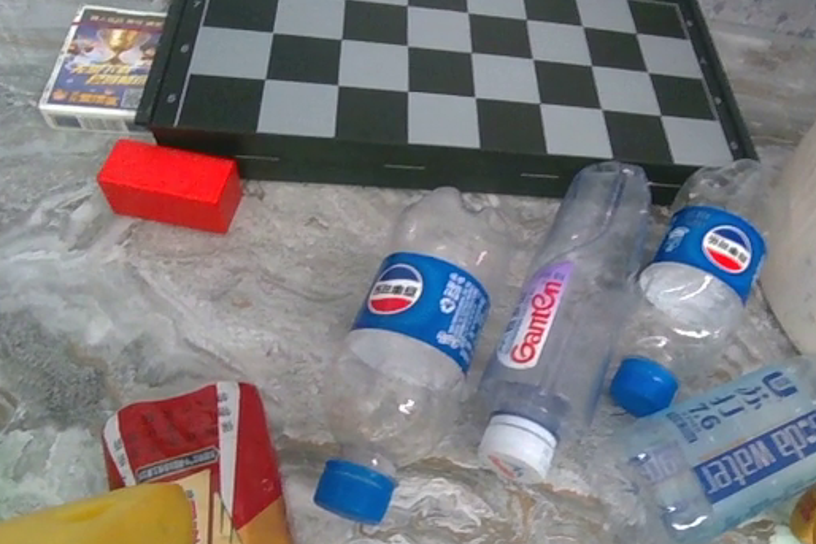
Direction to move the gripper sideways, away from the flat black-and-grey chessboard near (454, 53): right.
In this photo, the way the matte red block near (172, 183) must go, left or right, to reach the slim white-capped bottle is right.
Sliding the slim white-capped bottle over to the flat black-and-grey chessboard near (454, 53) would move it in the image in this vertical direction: up.
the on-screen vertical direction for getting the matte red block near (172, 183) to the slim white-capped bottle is down
